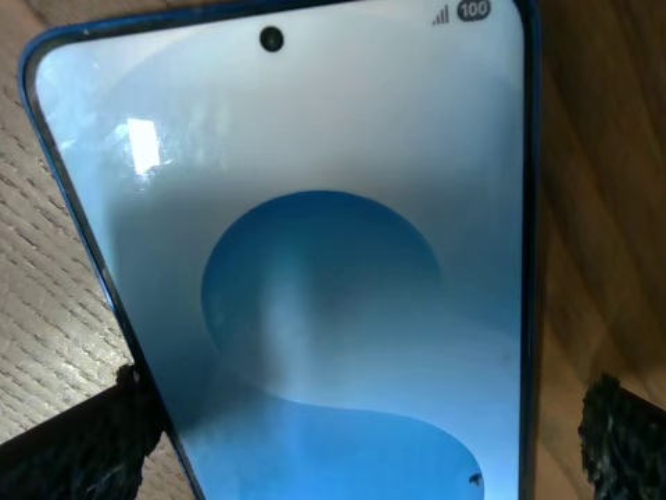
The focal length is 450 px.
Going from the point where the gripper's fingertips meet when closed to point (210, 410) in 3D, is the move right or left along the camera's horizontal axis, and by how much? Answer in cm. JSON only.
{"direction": "left", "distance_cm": 3.1}

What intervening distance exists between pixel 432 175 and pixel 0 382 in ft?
0.323

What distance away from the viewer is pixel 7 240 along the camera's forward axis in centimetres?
8.6

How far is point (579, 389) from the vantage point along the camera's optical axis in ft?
0.328

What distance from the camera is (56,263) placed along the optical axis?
8.8 centimetres

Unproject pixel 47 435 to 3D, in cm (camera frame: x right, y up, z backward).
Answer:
(-4.5, -2.9, -7.4)

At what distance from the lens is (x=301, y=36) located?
0.064 metres

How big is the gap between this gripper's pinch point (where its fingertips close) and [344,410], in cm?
0.6

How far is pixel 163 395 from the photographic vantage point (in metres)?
0.090

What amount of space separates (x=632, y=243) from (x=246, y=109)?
7.7 centimetres

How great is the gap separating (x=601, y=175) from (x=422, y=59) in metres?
0.042

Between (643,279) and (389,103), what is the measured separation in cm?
6.6

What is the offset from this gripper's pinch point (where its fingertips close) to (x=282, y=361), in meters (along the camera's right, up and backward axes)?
(-0.016, 0.013, 0.009)

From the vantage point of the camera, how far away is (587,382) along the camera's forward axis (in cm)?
9.9

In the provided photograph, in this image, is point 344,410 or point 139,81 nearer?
point 139,81

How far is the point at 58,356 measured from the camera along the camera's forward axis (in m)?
0.097

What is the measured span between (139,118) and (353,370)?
5.6cm

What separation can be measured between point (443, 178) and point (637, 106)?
3.8 cm

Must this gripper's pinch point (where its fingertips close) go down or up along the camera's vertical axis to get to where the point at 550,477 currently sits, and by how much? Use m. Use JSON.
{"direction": "down", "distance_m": 0.025}

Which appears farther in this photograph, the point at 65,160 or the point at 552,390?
the point at 552,390

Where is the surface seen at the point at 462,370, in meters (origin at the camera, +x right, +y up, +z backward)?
(0.026, -0.024, -0.087)

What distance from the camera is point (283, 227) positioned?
0.246 feet

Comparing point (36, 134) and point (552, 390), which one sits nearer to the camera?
point (36, 134)

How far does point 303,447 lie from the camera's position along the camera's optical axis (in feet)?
0.312

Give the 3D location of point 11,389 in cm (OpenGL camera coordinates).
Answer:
(-6.8, -3.0, -10.1)
